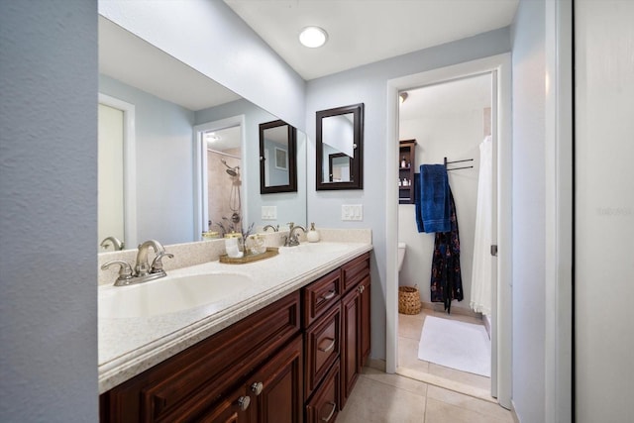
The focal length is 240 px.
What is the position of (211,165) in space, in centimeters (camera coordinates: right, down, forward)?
(-54, -24, 126)

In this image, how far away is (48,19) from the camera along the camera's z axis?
11.1 inches

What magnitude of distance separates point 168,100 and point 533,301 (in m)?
1.77

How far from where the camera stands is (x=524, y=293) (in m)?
1.14

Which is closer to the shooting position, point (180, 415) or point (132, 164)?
point (180, 415)

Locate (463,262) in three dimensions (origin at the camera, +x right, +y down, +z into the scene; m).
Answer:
(1.56, 0.54, 2.61)

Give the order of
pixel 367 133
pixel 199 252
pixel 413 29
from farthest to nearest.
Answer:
1. pixel 367 133
2. pixel 413 29
3. pixel 199 252

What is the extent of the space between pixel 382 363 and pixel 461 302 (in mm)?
1417

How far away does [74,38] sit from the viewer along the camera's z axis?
1.00 feet

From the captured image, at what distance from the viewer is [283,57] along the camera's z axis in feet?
5.47

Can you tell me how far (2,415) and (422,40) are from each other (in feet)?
6.63

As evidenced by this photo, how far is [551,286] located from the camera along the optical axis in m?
0.82

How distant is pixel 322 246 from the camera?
1.70 metres

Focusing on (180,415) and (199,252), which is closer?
(180,415)

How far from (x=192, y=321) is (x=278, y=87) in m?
1.55

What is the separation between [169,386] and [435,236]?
2695 millimetres

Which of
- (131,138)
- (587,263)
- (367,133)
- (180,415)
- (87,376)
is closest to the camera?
(87,376)

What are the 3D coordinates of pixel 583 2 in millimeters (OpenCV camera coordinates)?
(774, -606, 709)

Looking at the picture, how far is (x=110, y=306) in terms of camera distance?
74 cm

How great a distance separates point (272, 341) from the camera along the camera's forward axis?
2.53 ft

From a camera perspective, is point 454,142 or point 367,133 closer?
point 367,133

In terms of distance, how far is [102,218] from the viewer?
84 cm

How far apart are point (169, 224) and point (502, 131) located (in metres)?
1.78
